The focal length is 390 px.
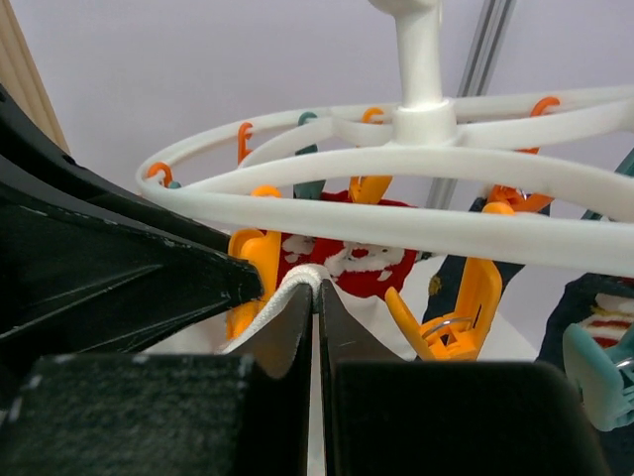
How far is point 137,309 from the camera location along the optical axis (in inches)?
5.23

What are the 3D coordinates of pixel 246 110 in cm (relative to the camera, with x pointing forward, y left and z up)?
(50.0, 9.2, 15.6)

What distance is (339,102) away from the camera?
0.552 metres

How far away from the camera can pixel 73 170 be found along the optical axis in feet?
0.508

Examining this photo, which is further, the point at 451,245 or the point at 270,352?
the point at 451,245

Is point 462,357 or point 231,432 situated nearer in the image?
point 231,432

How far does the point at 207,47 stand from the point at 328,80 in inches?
6.35

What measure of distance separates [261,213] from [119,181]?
410 millimetres

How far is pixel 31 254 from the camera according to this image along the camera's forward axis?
0.390ft

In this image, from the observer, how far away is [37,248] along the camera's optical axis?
119mm

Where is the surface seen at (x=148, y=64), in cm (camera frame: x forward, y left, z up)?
(42.7, 18.6, 18.2)

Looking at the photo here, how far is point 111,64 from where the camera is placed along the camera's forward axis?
41.3 cm

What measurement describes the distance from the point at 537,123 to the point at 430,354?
0.096m

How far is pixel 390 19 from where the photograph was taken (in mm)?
509

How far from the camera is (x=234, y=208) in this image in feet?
0.498

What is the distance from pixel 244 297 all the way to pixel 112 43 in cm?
38.6

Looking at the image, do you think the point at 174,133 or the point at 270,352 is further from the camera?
the point at 174,133
